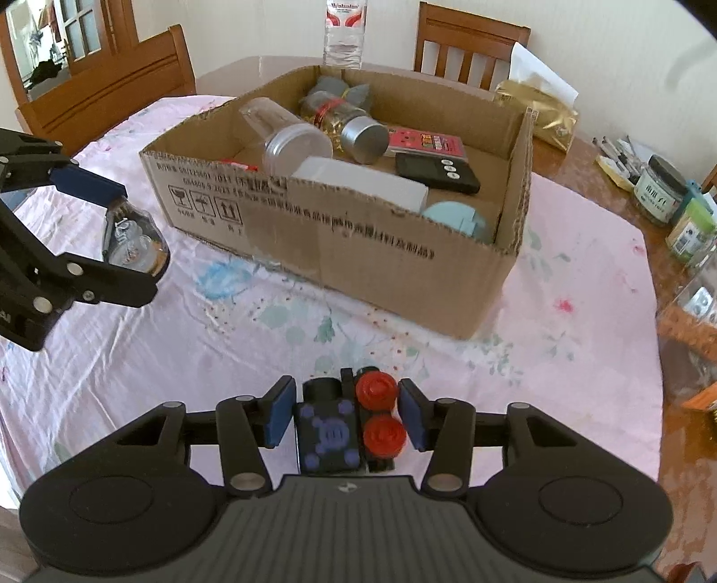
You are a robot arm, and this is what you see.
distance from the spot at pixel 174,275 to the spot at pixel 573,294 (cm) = 30.3
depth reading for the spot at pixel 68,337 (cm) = 18.7
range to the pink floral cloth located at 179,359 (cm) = 18.4
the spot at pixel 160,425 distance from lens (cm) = 7.8
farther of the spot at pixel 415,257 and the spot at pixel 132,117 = spot at pixel 132,117
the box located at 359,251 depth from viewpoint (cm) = 16.9
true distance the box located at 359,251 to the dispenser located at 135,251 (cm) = 11.7
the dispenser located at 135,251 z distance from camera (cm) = 14.3
